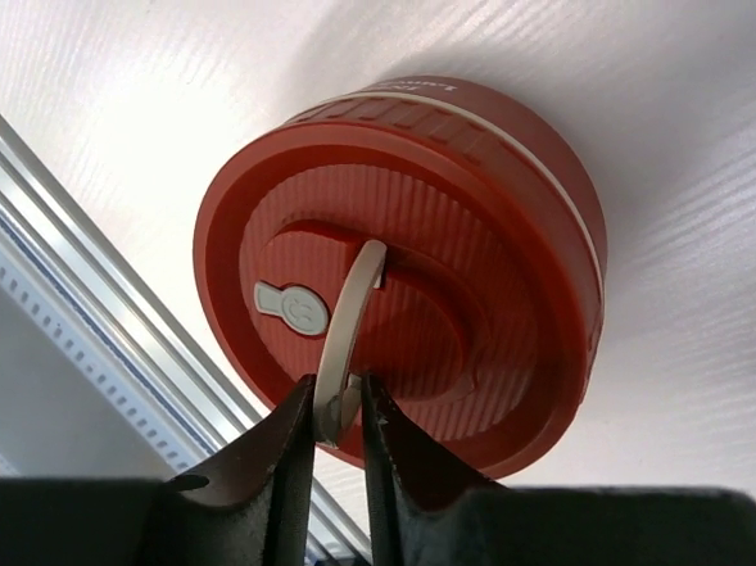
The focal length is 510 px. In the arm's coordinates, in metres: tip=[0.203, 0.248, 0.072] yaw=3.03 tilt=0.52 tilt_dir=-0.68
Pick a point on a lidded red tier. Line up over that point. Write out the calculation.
Lidded red tier: pixel (453, 257)
Spot straight below the gripper: (409, 281)
Error right in the image ≈ 0.029 m
Error up in the image ≈ 0.048 m
Image right, in the arm's axes = (cos(yaw), sin(yaw)) = (cos(3.03), sin(3.03)) = (-0.994, 0.111)
Image up, in the arm's axes = (-sin(yaw), cos(yaw)) = (-0.111, -0.994)
Move = error right · image right + error up · image up = 0.029 · (-0.994, 0.111) + 0.048 · (-0.111, -0.994) = (-0.034, -0.044) m
Target = tip + move = (0.203, 0.248) + (-0.034, -0.044) = (0.169, 0.204) m
Length of the move = √((-0.034)² + (-0.044)²) = 0.056 m
Lined up before the move (within 0.02 m)? 0.056 ≥ 0.02, so no
